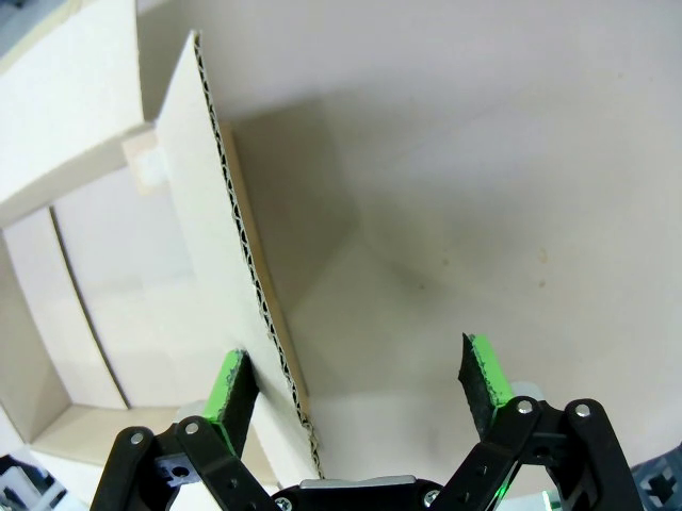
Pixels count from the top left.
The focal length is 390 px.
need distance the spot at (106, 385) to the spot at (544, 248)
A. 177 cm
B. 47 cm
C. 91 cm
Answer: B
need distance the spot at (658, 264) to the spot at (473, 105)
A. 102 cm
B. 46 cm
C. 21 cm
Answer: C
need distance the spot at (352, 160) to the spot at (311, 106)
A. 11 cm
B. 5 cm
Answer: B
